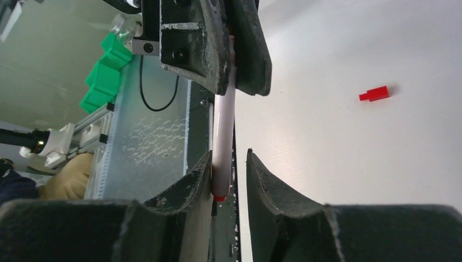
need to line the fingers up with the small red plastic cap at [374, 94], which way, left or right?
right
0.3 m forward along the gripper axis — would that still leave it short of the small red plastic cap at [374, 94]? Reply YES or NO.
NO
